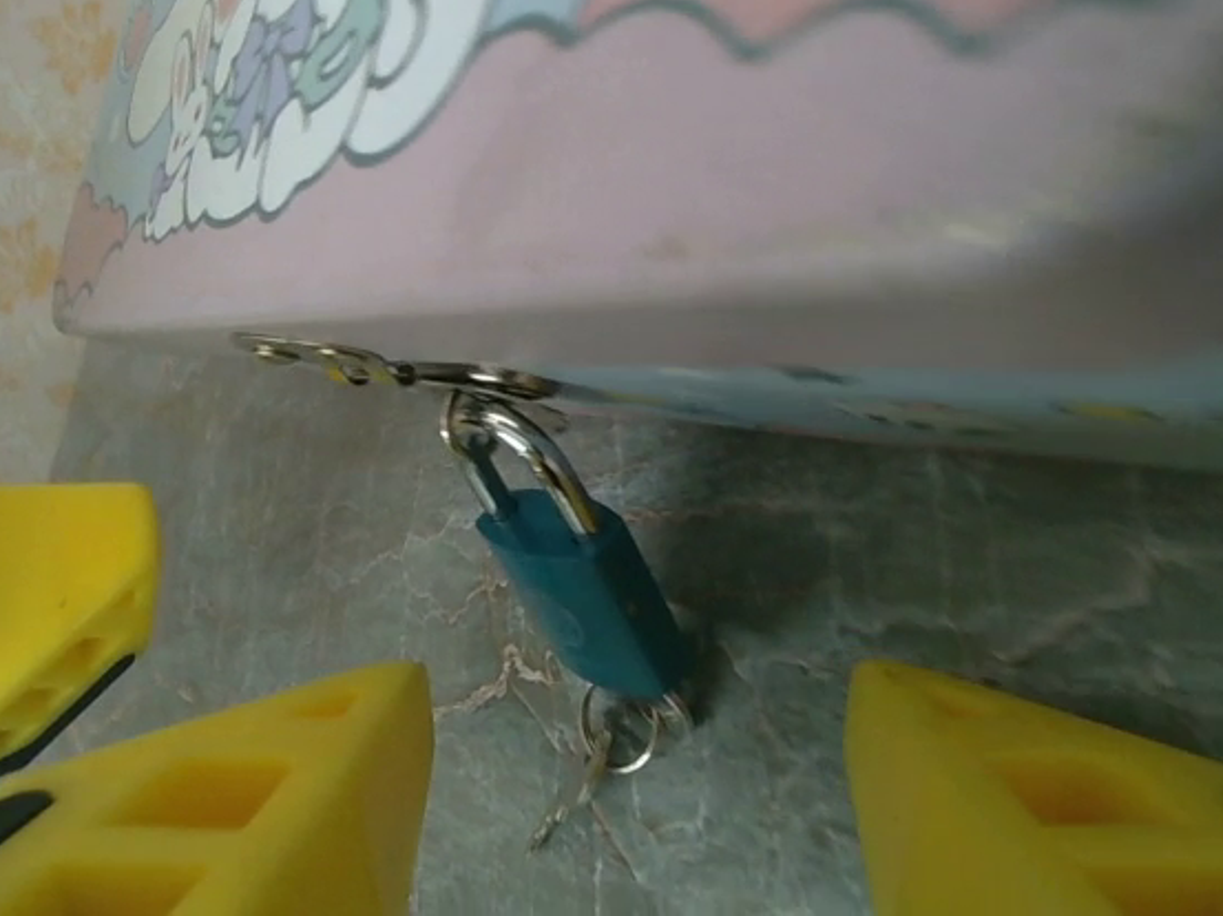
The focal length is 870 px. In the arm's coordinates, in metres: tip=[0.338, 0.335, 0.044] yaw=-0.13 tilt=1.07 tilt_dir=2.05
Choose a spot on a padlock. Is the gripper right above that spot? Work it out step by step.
Padlock: at (569, 552)
Going straight down, the gripper lands at: (799, 700)
Gap right in the picture ≈ -0.009 m
Gap up in the picture ≈ 0.017 m
Picture right, in the arm's axes = (cos(yaw), sin(yaw)) = (cos(-0.13), sin(-0.13)) = (0.992, -0.130)
Picture up, in the arm's axes = (-sin(yaw), cos(yaw)) = (0.130, 0.992)
Move = gap right × picture right + gap up × picture up = -0.009 × (0.992, -0.130) + 0.017 × (0.130, 0.992) = (-0.007, 0.018) m
New position = tip + move = (0.338, 0.335) + (-0.007, 0.018) = (0.331, 0.353) m
Distance to move = √((-0.007)² + 0.018²) = 0.019 m
Lined up (within 0.02 m)? 0.019 < 0.02, so yes
